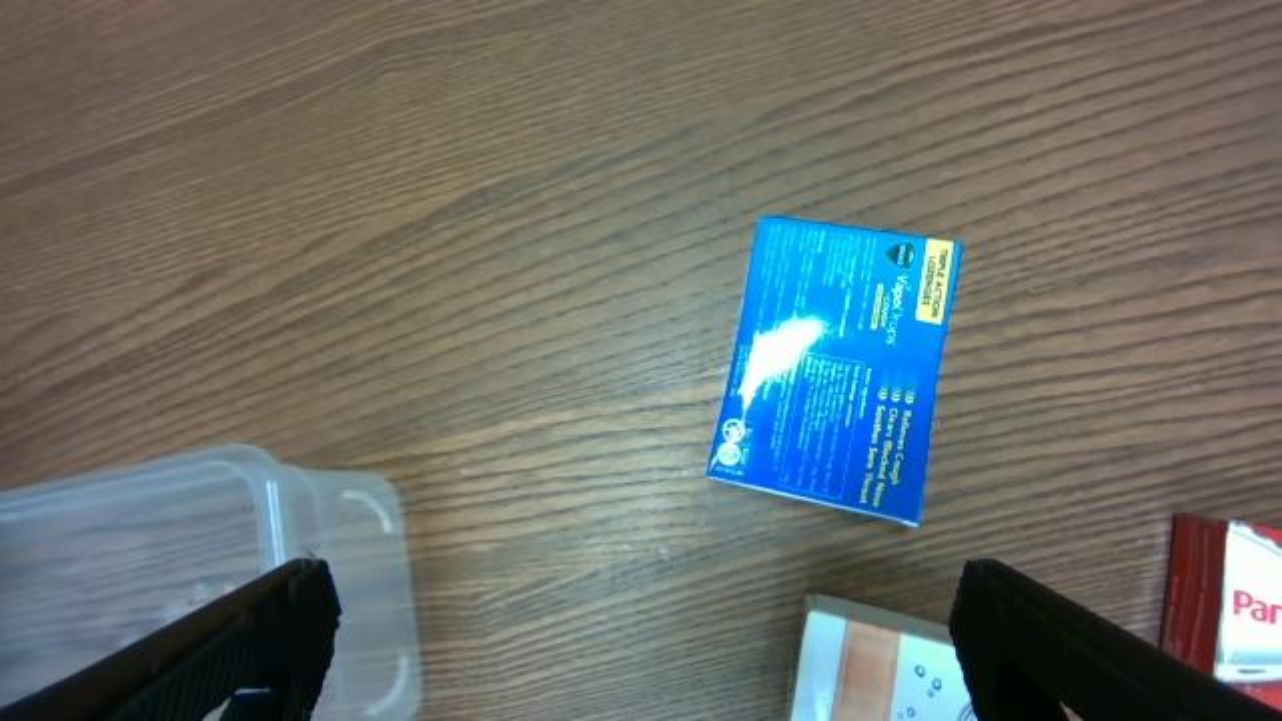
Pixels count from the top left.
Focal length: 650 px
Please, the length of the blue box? approx. 4.4 in
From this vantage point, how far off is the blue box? approx. 10.2 in
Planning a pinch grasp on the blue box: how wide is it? approx. 3.1 in
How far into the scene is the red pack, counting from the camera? approx. 8.7 in
